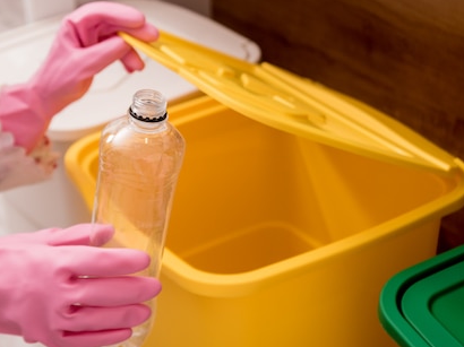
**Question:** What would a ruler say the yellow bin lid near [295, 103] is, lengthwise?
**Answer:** Approximately 35 centimetres

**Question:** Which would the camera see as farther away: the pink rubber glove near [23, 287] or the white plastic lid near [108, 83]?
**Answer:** The white plastic lid

